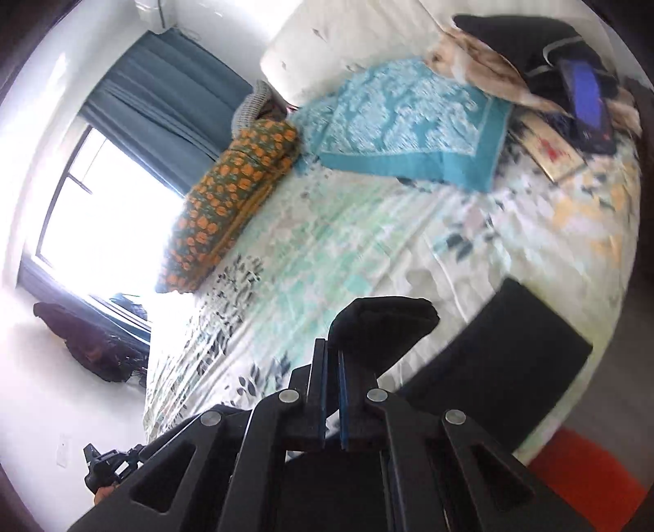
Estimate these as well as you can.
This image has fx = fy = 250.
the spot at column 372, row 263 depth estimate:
41.3 centimeters
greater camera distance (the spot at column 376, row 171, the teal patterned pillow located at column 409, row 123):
the spot at column 376, row 171
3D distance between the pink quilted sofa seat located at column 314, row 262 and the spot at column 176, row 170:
not in frame
